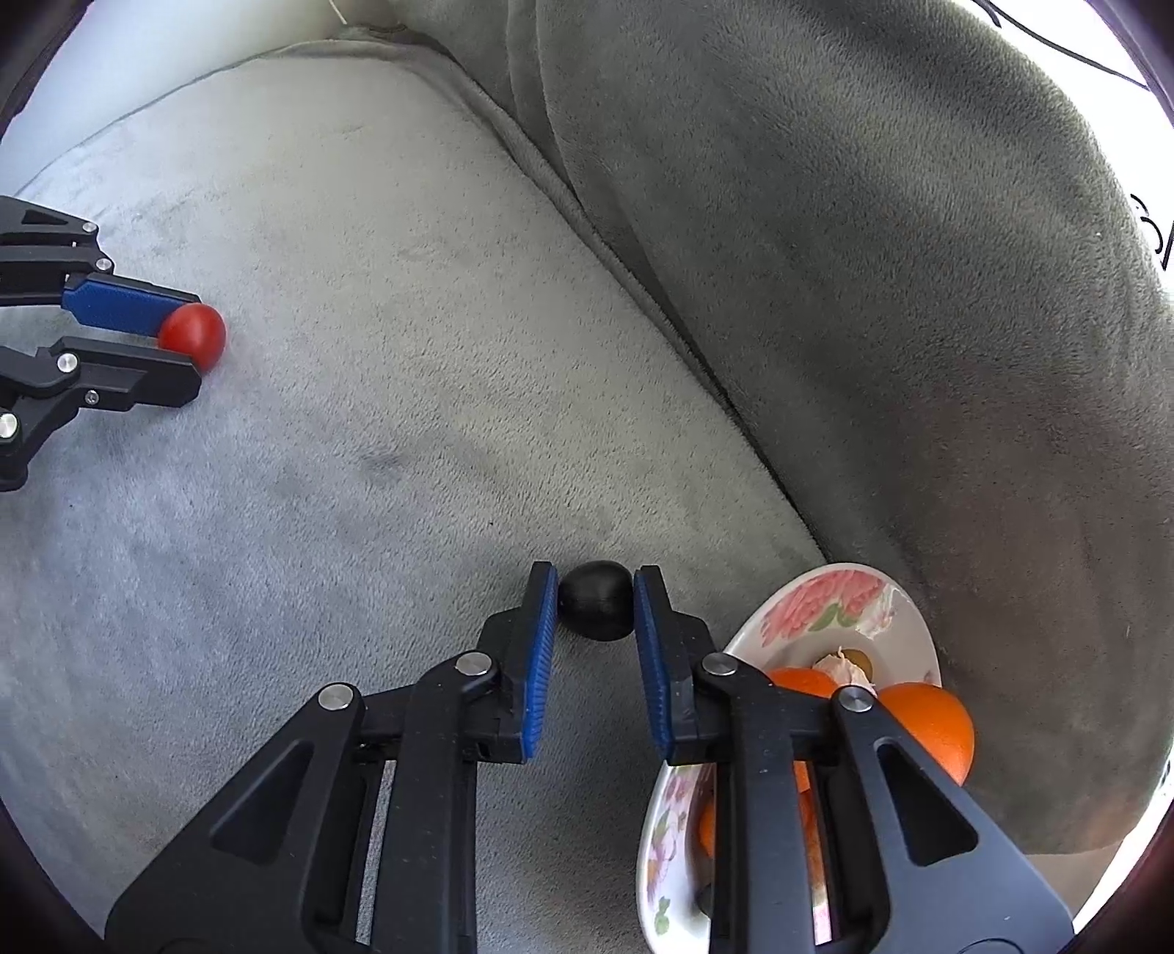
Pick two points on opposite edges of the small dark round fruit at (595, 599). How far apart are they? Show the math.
Real size: about 2.2 cm
Edge pixels: (595, 561), (595, 641)
Size in pixels = 641 - 561 = 80 px
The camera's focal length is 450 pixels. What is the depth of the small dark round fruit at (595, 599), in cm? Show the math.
Distance = focal length * real size / size in pixels = 450 * 2.2 / 80 = 12.4 cm
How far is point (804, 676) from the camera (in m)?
0.117
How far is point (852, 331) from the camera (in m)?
0.115
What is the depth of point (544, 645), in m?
0.091
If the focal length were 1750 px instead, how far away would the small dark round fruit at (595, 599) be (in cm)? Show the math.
Distance = focal length * real size / size in pixels = 1750 * 2.2 / 80 = 48.1 cm
